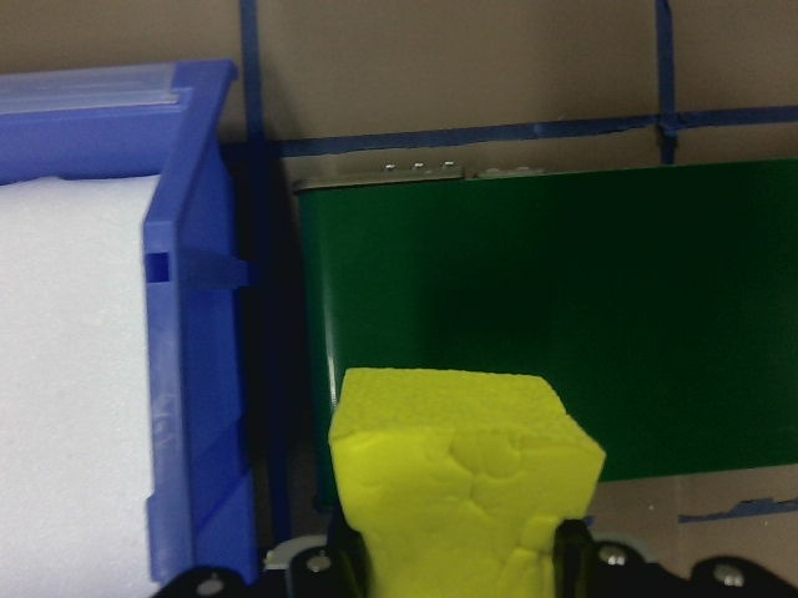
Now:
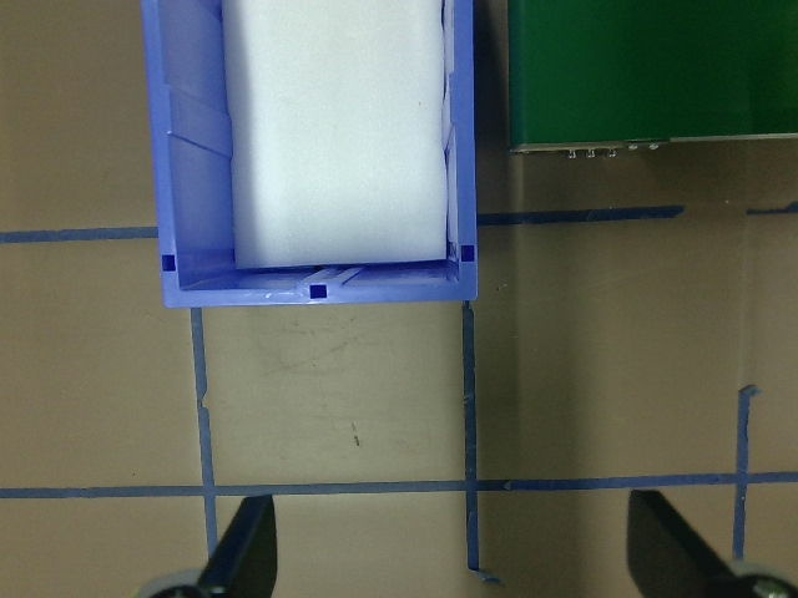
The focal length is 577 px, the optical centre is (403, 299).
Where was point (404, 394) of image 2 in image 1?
out of view
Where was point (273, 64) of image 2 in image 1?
out of view
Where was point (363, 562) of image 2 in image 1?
out of view
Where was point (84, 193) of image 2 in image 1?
out of view
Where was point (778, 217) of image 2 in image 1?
[723, 524]
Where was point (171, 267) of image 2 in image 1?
out of view
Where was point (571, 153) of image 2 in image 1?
hidden
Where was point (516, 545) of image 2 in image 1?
out of view
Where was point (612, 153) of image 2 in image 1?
hidden
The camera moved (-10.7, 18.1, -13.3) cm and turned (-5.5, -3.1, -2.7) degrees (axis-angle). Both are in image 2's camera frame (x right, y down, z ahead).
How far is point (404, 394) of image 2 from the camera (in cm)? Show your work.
Same point in image 1: out of view, so can't triangulate
Estimated depth ≈ 51.6 cm
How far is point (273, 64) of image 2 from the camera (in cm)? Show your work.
Same point in image 1: out of view, so can't triangulate
Estimated depth ≈ 45.0 cm
